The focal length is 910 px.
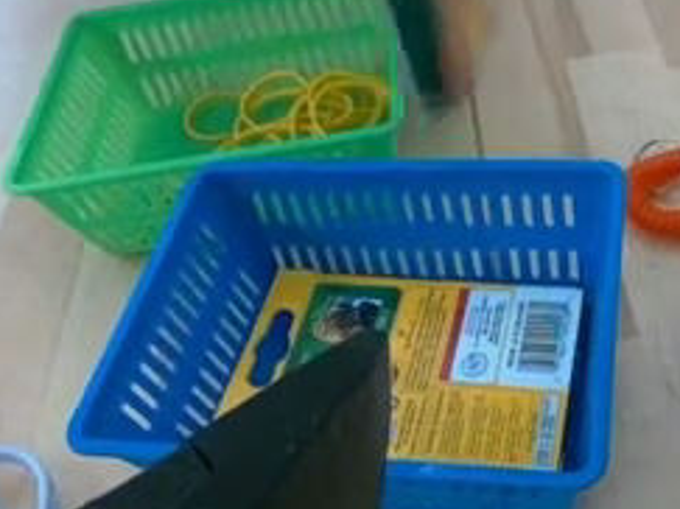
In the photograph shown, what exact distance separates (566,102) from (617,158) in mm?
42

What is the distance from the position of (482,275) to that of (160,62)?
196 mm

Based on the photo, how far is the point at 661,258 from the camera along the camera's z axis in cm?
32.1

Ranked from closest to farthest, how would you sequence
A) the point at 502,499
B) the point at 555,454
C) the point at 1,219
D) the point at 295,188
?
the point at 502,499 → the point at 555,454 → the point at 295,188 → the point at 1,219

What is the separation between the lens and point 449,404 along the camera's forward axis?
0.294 meters

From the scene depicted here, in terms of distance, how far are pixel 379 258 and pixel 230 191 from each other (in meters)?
0.058

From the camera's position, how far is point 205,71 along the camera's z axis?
1.419 feet

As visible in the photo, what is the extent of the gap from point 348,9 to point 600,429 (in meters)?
0.248

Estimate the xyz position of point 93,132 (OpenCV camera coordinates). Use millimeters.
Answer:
(-104, -53, 412)

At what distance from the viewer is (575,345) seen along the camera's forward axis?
0.961 feet

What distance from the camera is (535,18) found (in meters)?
0.431

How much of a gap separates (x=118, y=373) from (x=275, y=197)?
8.1 cm

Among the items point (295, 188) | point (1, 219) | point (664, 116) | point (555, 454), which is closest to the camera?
point (555, 454)

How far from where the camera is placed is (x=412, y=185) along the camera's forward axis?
1.014 feet

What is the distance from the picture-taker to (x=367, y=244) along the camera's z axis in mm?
333

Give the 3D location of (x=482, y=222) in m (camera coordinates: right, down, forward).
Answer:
(0.050, -0.011, 0.310)

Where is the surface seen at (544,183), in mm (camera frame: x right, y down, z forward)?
(67, -23, 292)

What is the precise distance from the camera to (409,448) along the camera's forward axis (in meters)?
0.287

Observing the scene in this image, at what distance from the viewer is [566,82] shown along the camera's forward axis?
39.6 cm

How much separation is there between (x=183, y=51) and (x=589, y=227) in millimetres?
219

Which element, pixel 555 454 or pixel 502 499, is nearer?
pixel 502 499

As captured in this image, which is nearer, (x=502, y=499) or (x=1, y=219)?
(x=502, y=499)

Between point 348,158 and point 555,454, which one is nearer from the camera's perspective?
point 555,454
